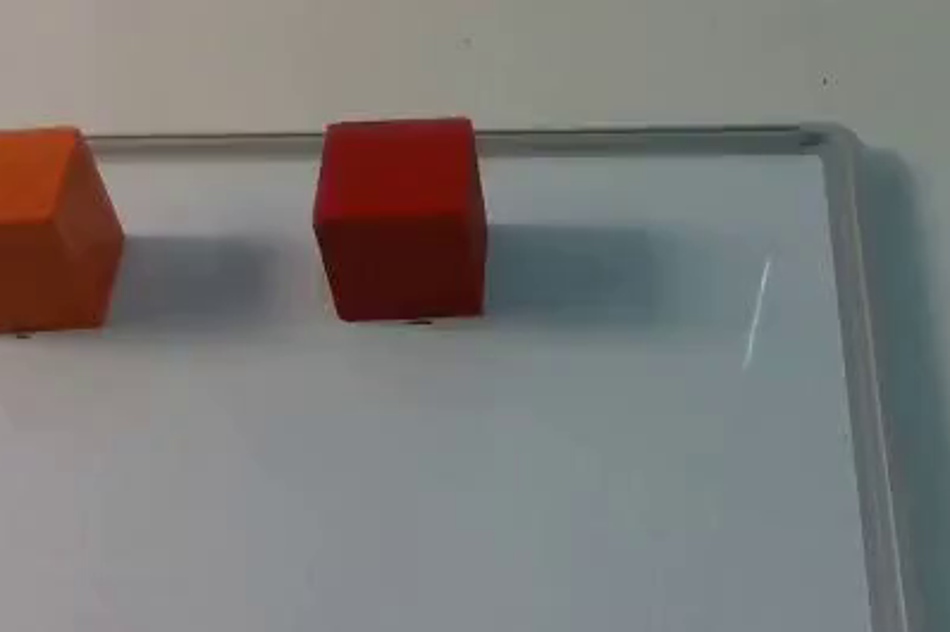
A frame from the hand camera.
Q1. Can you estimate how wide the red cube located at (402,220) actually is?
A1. Roughly 0.057 m.

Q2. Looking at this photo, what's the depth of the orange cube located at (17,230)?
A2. Looks like 0.474 m.

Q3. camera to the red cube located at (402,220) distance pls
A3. The camera is 0.475 m from the red cube located at (402,220).

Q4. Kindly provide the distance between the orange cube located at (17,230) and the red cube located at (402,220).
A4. I'd say 0.123 m.

